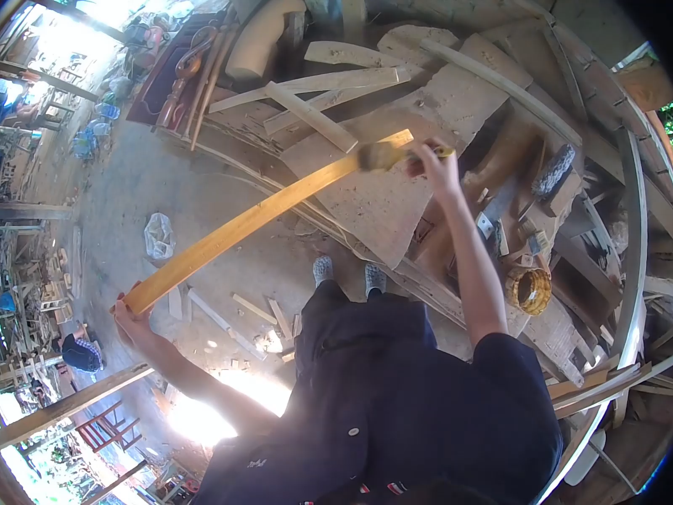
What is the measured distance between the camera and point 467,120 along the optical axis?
0.62m

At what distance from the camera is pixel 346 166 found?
53.0 cm

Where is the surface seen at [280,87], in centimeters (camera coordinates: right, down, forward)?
(-17.8, -56.1, 73.1)

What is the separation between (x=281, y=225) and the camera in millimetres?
1595

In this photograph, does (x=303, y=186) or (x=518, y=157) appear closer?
(x=303, y=186)

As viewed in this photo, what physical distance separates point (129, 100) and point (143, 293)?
3043 millimetres

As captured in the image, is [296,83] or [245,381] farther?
[245,381]

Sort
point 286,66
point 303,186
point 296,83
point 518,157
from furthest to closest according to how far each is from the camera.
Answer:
point 286,66 → point 296,83 → point 518,157 → point 303,186

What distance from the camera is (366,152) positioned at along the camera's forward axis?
52.0 centimetres

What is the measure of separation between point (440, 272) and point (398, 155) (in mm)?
330

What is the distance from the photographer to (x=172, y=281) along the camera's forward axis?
34.0cm

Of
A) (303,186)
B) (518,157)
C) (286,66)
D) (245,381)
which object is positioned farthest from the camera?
(245,381)

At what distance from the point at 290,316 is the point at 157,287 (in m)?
1.30

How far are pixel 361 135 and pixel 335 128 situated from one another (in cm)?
8.2

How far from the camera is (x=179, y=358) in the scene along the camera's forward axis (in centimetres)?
33.1

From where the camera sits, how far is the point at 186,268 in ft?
1.16

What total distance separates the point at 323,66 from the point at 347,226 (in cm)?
86.3

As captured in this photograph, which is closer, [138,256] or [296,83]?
[296,83]

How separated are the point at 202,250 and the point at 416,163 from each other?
0.42 metres

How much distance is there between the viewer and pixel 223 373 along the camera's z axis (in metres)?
1.67

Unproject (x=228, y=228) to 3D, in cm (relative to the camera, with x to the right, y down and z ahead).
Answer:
(-17.4, -4.1, 39.5)

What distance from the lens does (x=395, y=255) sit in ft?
2.25

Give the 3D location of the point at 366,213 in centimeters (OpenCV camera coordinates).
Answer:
(8.3, -10.7, 69.4)
